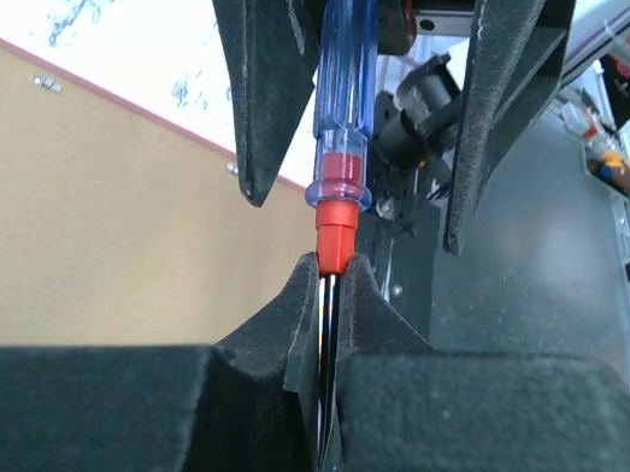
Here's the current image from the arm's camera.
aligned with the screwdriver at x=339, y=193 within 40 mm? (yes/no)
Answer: Yes.
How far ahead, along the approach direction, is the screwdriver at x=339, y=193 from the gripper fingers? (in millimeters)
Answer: 12
